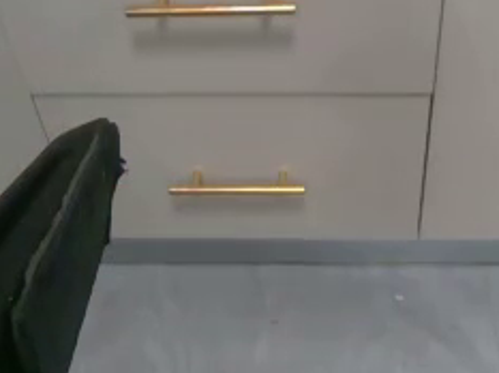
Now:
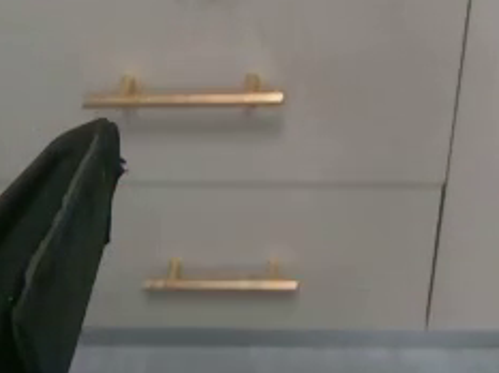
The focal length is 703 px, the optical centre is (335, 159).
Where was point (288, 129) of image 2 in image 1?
[297, 40]
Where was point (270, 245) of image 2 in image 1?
[280, 160]
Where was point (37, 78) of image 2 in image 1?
out of view
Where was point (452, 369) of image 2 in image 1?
[443, 281]
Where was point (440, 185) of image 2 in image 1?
[428, 94]
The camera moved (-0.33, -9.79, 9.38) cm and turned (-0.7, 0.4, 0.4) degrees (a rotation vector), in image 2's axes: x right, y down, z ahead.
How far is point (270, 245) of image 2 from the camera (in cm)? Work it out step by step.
In image 1: (280, 160)
Lens distortion: small
Without the rotation = (280, 160) rotated by (0.7, -0.4, -0.4) degrees = (275, 152)
Parallax in y = 152 - 245 = -93 px
Pixels from centre = 152 - 159 = -7 px
Depth = (focal length * move down - pixels from centre * move ahead) / parallax = (703 * (-9.79) - (-7) * 9.38) / (-93) = (-6882.37 - (-65.66)) / (-93) = -6816.71 / (-93) = 73.3 cm
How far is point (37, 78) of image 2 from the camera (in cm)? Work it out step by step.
In image 1: out of view, so can't triangulate
Depth ~ 56.6 cm
